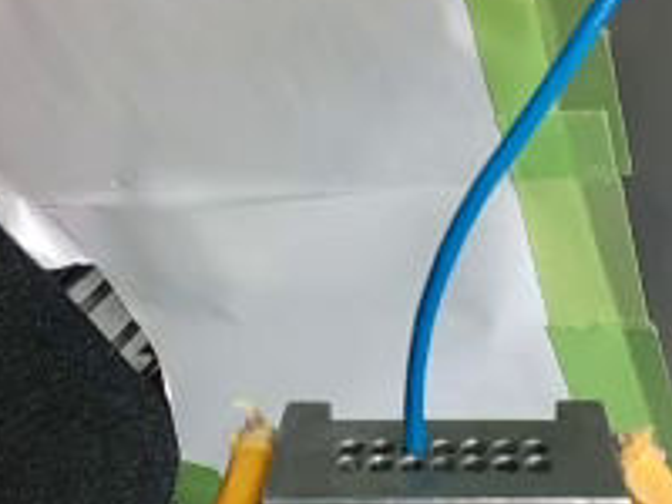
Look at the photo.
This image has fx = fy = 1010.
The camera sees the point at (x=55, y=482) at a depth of 54.0 cm.
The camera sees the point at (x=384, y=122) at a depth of 37.4 cm.
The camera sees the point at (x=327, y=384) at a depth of 49.1 cm.
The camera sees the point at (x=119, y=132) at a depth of 46.2 cm.
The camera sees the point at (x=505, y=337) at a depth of 40.7 cm.
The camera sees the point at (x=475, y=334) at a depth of 41.4 cm.
